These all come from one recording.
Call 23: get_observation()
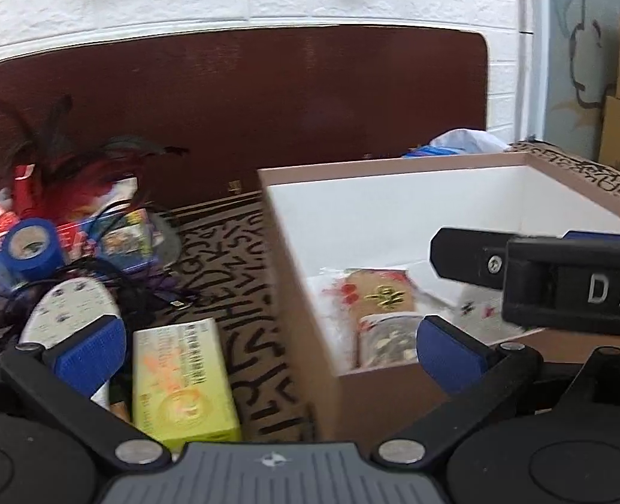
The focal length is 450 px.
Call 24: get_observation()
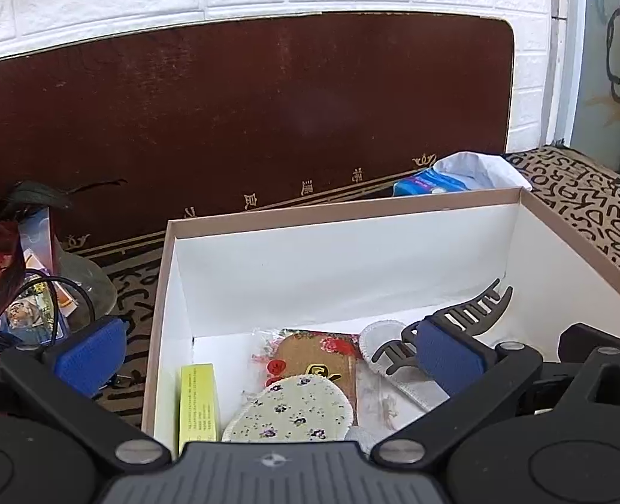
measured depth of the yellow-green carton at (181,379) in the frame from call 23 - 299 millimetres.
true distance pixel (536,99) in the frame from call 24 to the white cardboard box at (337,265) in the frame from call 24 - 681 millimetres.
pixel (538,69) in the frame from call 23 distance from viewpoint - 906 millimetres.
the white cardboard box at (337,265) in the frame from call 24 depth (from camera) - 359 millimetres.
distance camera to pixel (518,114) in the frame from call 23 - 958 millimetres.
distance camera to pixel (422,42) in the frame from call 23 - 669 millimetres.
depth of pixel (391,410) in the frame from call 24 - 312 millimetres.
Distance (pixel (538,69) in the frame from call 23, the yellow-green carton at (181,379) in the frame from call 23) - 1024 millimetres.
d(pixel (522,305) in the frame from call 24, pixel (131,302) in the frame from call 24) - 370 millimetres.
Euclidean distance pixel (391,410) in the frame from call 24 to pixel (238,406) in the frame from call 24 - 112 millimetres.
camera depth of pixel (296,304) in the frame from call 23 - 254 millimetres.
